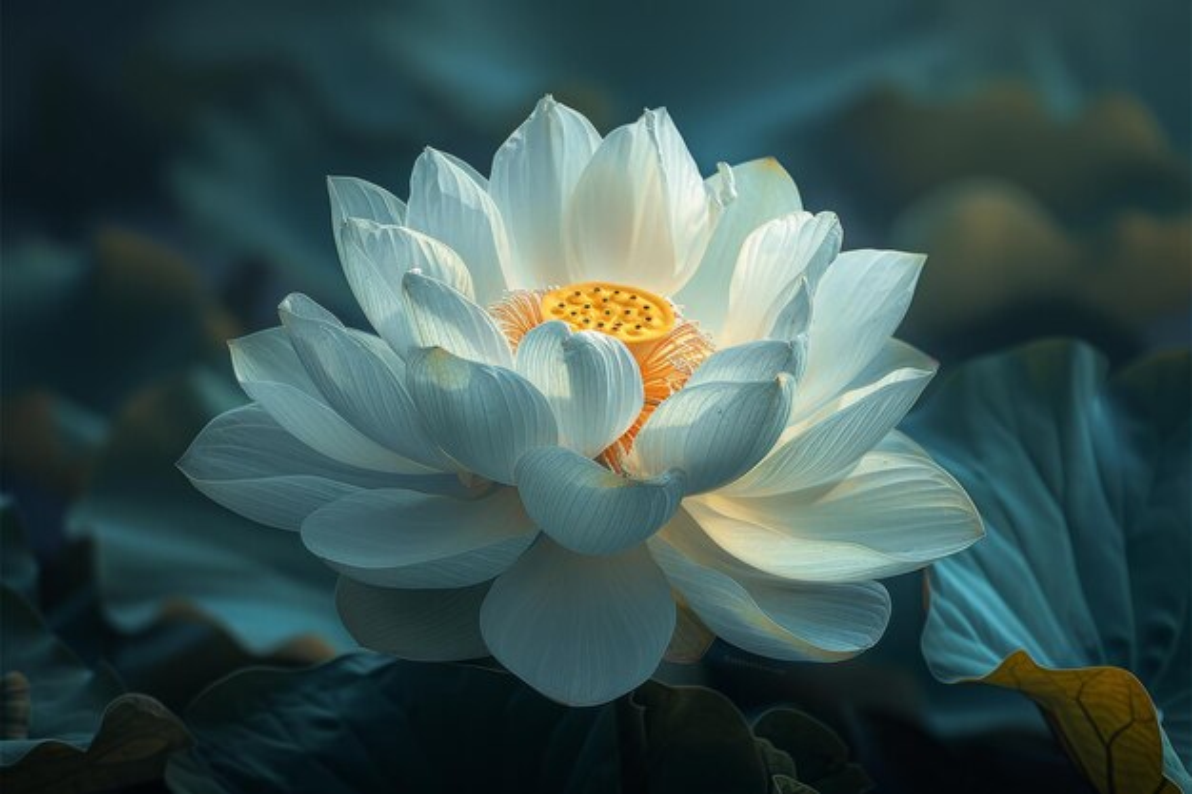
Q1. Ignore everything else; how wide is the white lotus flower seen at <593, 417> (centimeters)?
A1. 18.1 cm

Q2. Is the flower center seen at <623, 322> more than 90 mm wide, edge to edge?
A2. no

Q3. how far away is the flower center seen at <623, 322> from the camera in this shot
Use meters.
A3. 0.625 m

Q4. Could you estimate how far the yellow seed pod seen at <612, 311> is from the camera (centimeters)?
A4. 63.3 cm

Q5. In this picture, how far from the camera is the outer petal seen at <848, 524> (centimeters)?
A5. 60.1 cm

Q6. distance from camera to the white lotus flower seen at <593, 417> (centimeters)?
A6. 56.7 cm

